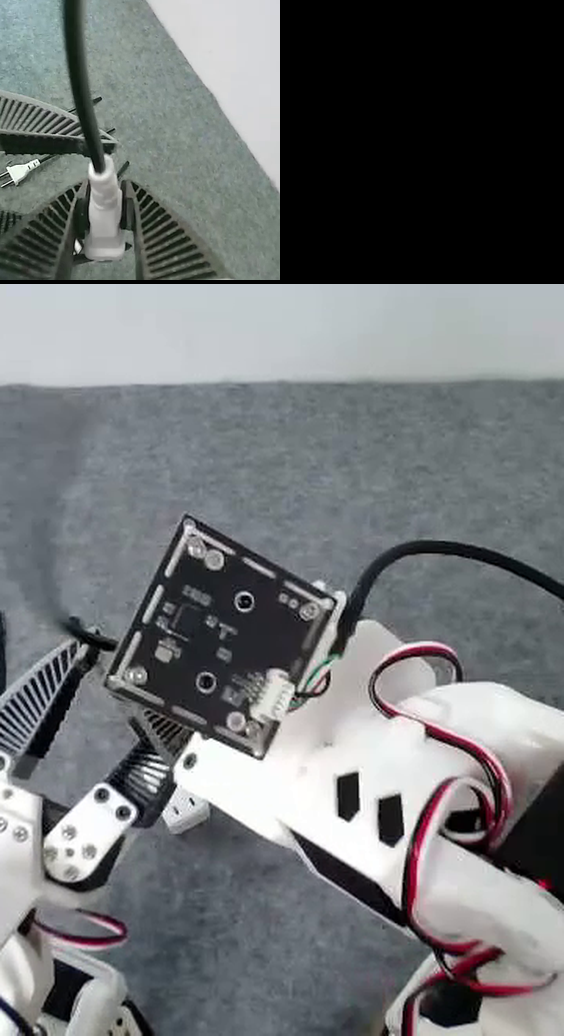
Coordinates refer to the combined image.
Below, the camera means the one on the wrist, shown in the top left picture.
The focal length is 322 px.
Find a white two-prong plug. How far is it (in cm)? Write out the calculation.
Pixel: (102, 225)
Edge pixels: (89, 207), (122, 207)
Apparent size = 122 - 89 = 33 px
Real size ≈ 1.3 cm
Distance from the camera = focal length * real size / apparent size = 322 * 1.3 / 33 = 12.7 cm
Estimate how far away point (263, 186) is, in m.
0.538
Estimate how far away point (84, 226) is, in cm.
12.5
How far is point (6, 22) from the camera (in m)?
0.534
